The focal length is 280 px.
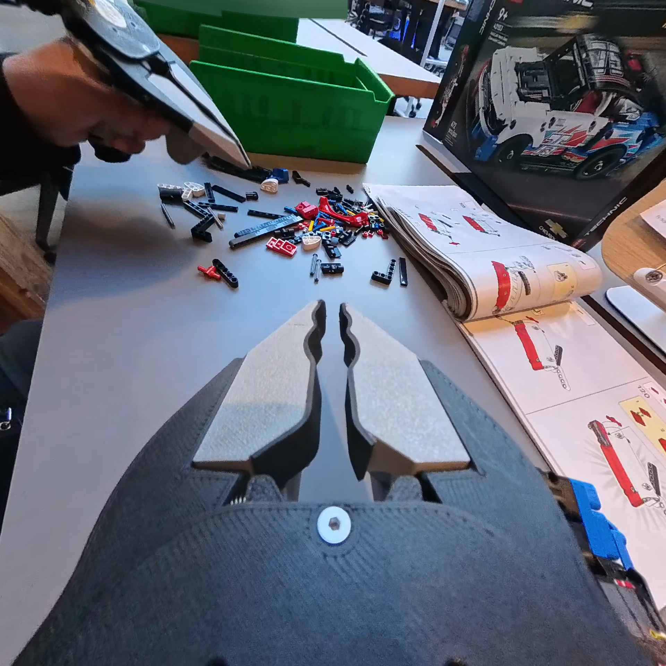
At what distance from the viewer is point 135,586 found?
4.3cm

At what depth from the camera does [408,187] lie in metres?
0.472

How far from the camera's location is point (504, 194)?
50.4 centimetres

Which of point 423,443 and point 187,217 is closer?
point 423,443

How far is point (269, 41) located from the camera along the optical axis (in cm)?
48.1

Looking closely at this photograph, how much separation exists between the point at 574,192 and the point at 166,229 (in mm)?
550

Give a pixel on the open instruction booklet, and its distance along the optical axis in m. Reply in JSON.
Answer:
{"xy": [486, 252], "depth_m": 0.325}

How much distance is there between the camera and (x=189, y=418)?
0.242 ft

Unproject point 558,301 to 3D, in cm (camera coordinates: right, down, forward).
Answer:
(26.9, -3.8, 33.3)

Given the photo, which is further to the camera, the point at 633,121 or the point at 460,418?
the point at 633,121

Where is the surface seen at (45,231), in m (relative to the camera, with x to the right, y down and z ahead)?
(-1.087, -0.385, 1.056)

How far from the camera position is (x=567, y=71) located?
0.394m

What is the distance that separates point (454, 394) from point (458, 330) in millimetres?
240

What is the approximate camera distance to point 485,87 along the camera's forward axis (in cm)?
51.1

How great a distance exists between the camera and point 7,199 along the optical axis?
1224mm

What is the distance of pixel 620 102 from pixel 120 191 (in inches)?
24.55

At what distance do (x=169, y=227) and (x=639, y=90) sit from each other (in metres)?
0.572

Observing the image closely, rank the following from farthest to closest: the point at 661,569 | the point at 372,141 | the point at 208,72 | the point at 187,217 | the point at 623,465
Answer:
the point at 372,141 → the point at 208,72 → the point at 187,217 → the point at 623,465 → the point at 661,569
